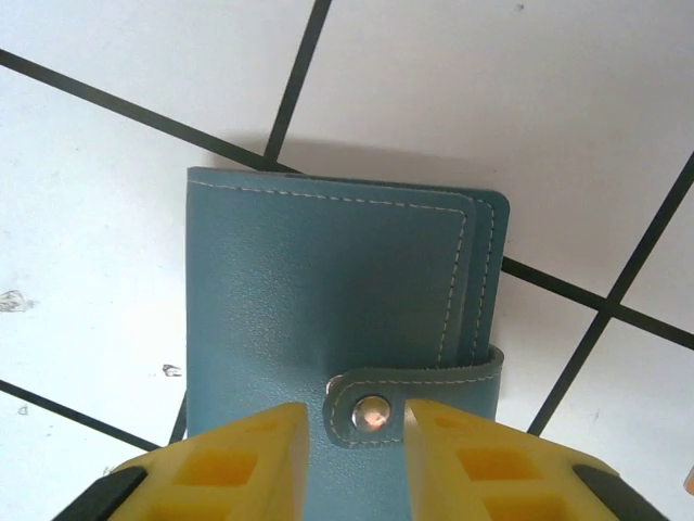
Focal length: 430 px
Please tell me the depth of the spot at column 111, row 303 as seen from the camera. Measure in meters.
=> 0.130 m, roughly.
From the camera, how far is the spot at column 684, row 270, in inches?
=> It's roughly 4.4 in from the lens.
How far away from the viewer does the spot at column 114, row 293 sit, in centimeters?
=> I'd estimate 12.9 cm.
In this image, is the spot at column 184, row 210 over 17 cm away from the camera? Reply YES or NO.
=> NO.
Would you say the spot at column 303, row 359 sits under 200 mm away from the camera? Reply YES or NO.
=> YES.
